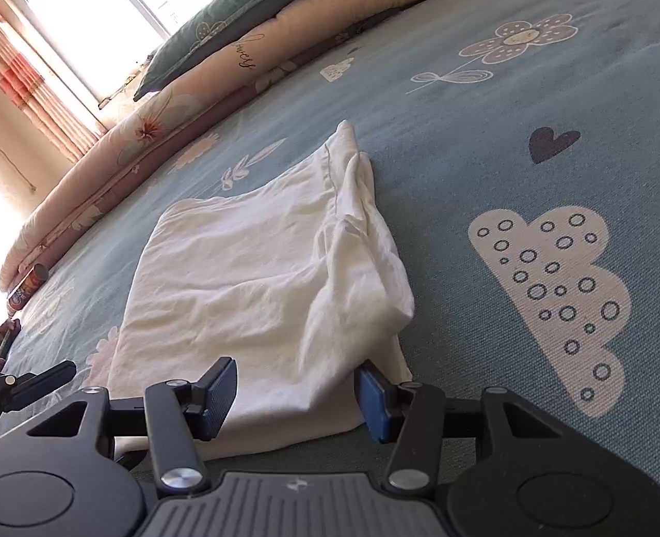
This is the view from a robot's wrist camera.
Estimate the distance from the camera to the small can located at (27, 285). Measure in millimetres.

roughly 974 mm

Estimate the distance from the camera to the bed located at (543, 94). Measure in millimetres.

roughly 259 mm

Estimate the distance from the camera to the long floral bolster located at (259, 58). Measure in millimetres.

roughly 833 mm

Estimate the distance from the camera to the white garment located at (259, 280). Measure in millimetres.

roughly 218 mm

